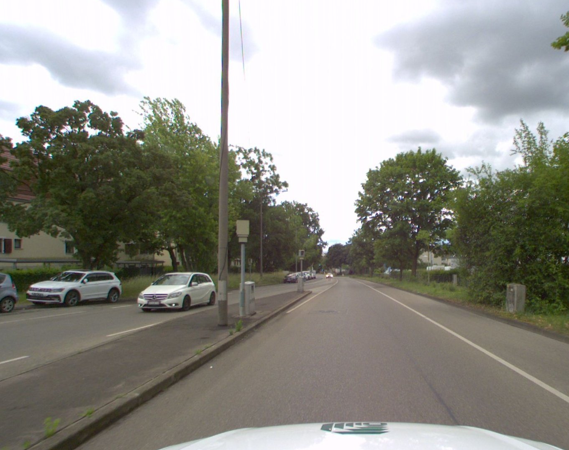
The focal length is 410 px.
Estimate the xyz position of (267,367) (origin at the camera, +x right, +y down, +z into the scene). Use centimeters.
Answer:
(-23, 225, 641)

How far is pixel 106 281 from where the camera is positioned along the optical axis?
22.2 metres

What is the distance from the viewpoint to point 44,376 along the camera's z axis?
5.97m

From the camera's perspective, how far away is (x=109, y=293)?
22.4m

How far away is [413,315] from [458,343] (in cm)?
522

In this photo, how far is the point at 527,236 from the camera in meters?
12.0

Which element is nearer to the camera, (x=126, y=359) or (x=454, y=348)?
(x=126, y=359)

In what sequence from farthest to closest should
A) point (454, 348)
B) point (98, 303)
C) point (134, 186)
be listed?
1. point (134, 186)
2. point (98, 303)
3. point (454, 348)

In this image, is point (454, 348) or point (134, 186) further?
point (134, 186)

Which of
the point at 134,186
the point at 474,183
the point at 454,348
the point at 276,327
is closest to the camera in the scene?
the point at 454,348

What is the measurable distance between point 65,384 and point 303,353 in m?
3.68

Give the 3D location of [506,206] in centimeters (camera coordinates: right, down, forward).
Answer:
(779, -69, 1331)

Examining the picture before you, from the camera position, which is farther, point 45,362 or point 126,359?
point 45,362

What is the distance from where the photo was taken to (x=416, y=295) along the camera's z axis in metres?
23.0

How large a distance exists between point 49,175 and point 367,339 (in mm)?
20093

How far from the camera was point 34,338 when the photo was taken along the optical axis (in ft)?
33.4

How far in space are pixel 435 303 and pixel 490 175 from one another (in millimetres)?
6558

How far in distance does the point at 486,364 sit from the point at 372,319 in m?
6.22

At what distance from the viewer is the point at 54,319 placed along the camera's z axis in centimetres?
1457

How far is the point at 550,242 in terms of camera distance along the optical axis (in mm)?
11788

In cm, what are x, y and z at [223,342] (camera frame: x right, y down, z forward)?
(-114, 230, 807)

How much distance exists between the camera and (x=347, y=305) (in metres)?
17.0

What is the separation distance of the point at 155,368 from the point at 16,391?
1.53 metres
